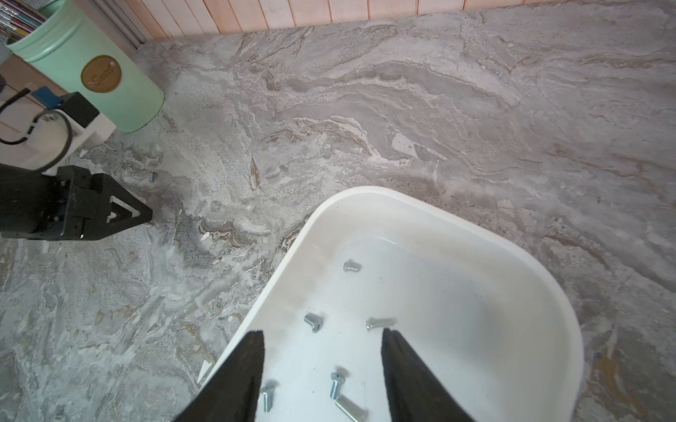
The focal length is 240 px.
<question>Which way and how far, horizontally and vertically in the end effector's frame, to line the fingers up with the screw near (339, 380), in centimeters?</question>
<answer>right 1.1, down 11.3</answer>
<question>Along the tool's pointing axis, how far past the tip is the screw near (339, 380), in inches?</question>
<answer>2.0</answer>
